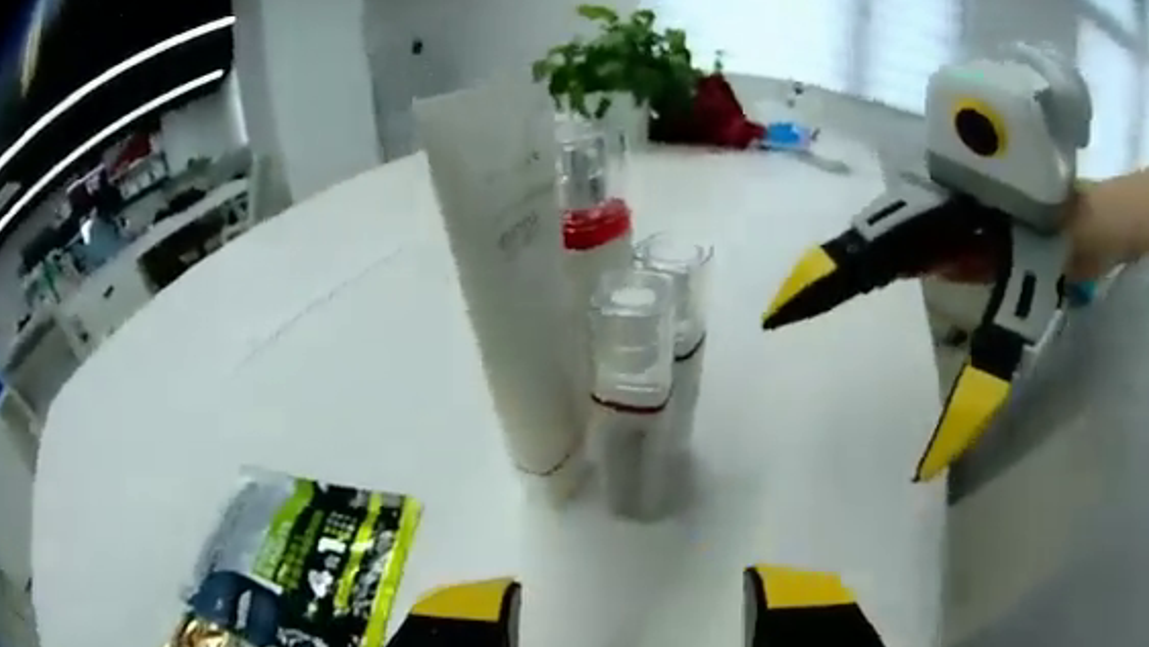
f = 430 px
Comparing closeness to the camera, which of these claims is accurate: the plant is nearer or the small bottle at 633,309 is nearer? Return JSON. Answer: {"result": "the small bottle is nearer"}
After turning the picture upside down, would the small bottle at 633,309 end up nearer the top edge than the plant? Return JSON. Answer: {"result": "yes"}
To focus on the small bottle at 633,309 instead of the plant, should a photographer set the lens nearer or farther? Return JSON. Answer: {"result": "nearer"}
